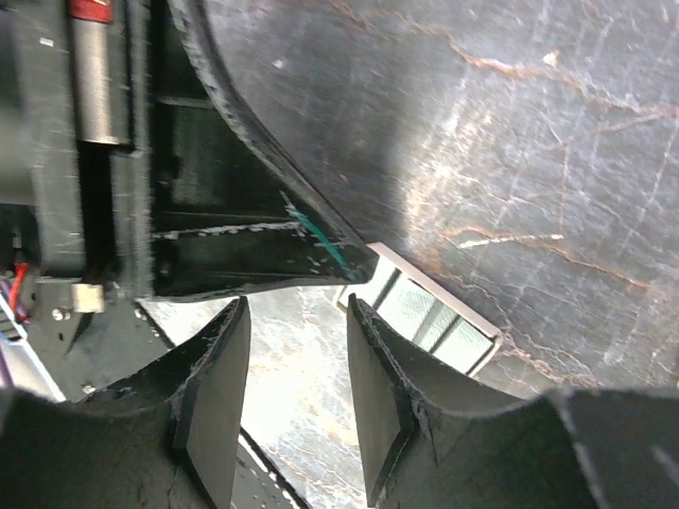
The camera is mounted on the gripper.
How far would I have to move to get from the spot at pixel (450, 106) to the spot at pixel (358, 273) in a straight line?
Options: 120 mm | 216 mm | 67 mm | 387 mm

67 mm

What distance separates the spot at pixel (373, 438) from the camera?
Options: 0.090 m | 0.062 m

0.090 m

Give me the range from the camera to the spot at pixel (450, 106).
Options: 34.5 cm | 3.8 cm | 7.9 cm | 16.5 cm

16.5 cm

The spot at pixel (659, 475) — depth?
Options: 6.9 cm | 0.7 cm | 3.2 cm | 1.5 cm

3.2 cm

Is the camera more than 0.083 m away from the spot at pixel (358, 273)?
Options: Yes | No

Yes

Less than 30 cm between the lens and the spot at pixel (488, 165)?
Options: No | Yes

Yes

